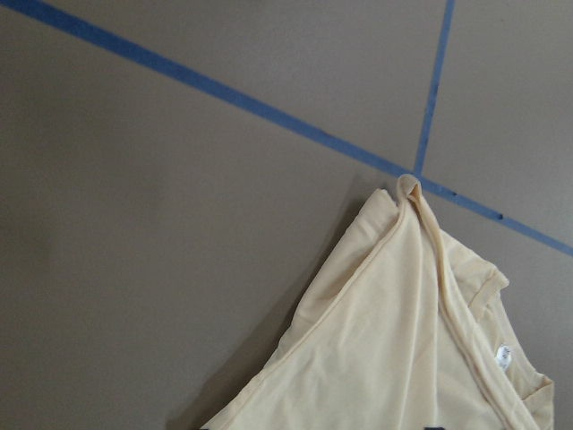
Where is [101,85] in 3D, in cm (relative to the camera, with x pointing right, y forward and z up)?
(-9.8, 22.0, 7.0)

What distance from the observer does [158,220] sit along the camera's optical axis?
0.778 ft

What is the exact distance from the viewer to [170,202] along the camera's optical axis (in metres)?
0.240

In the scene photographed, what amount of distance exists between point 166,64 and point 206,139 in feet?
0.152

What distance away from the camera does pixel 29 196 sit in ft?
0.671

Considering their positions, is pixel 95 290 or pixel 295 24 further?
pixel 295 24

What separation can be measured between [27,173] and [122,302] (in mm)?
81

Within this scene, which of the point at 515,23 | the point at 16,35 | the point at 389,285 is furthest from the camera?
the point at 515,23

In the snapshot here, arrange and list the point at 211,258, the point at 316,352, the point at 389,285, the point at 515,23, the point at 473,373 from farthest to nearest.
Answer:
1. the point at 515,23
2. the point at 473,373
3. the point at 389,285
4. the point at 316,352
5. the point at 211,258

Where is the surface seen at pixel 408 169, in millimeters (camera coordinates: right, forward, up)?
(98, 335, 38)

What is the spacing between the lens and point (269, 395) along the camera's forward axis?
0.265m

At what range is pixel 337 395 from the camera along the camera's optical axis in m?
0.290

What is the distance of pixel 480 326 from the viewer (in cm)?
38.6

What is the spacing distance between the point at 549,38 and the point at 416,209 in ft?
0.933

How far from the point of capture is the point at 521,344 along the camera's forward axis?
17.08 inches

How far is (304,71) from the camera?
11.00 inches

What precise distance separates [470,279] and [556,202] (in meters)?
0.178

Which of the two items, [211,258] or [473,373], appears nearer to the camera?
[211,258]

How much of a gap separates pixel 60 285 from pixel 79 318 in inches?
0.79

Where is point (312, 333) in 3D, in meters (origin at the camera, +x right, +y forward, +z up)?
(0.017, 0.277, -0.077)

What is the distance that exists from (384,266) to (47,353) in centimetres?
21.6

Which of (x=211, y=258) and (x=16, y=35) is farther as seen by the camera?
(x=211, y=258)

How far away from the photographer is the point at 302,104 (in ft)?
0.917
